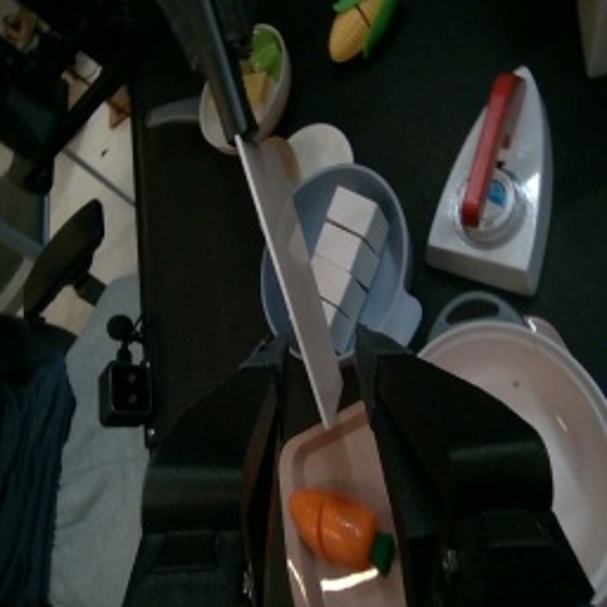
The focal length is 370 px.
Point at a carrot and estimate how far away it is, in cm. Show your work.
Position in the image: (330, 522)
Endpoints: (289, 503), (393, 555)
Span in pixels = sqrt((393 - 289)^2 + (555 - 503)^2) = 116 px
Real span: about 7.6 cm
Distance = focal length * real span / span in pixels = 370 * 7.6 / 116 = 24.2 cm
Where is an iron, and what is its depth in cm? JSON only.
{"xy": [487, 167], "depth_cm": 21.1}
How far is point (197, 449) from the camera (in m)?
0.076
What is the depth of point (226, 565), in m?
0.067
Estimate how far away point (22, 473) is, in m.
0.530
